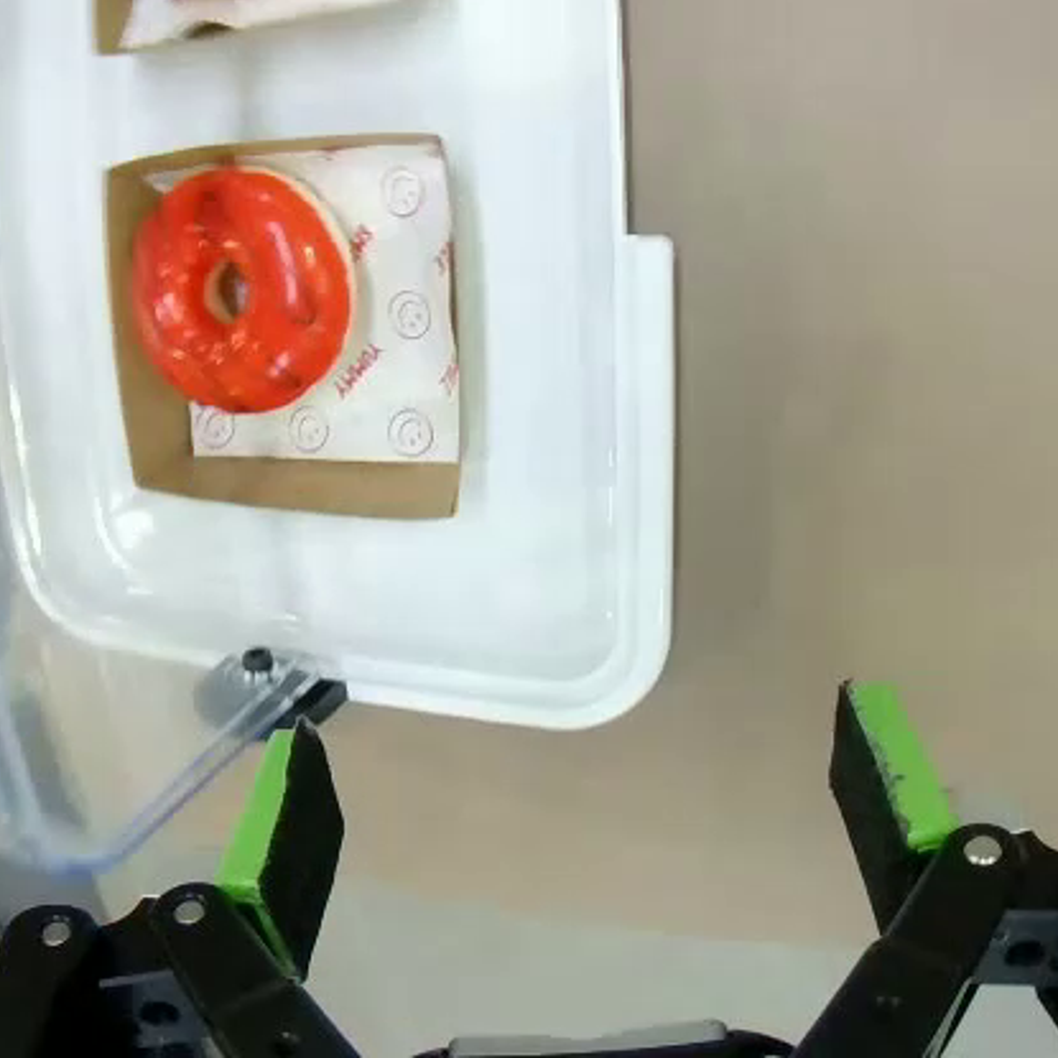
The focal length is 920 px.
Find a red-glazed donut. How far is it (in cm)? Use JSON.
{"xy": [248, 230], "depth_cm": 30.6}
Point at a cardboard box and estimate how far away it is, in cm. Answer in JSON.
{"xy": [383, 490], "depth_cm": 33.7}
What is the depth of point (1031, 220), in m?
0.266
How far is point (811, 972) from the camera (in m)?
0.466
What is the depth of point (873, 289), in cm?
28.8
